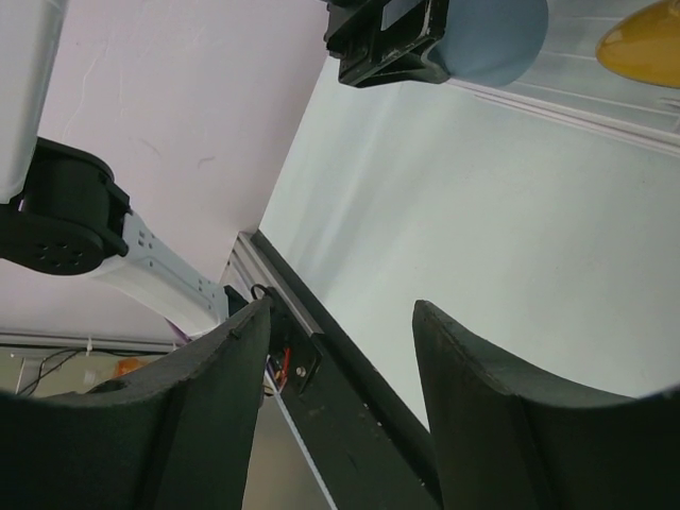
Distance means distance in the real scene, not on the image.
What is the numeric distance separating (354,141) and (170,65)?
342 millimetres

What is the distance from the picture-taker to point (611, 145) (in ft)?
1.061

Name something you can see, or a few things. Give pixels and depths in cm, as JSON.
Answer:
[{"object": "cup", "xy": [499, 37], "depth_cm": 28.7}, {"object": "black rail", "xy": [352, 404], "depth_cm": 49.5}, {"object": "pale table", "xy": [511, 234], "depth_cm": 37.8}]

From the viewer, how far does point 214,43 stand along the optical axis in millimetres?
701

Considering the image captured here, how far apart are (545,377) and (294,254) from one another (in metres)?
0.620

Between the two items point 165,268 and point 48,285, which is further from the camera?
point 48,285

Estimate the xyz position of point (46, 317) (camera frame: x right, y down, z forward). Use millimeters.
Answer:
(-549, 120, 774)

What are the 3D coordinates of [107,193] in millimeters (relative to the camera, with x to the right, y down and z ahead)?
(-203, -52, 362)

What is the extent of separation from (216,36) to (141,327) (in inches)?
23.08

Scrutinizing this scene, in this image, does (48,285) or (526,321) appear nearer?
(526,321)

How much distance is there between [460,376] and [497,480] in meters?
0.022

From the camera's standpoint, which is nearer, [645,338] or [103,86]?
[645,338]

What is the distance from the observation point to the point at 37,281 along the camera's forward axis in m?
0.739

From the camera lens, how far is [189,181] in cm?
78.5

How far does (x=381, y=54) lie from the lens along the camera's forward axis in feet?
0.825

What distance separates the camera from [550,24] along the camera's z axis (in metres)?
0.391

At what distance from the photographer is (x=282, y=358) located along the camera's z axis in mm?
628

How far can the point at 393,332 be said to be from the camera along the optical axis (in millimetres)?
472
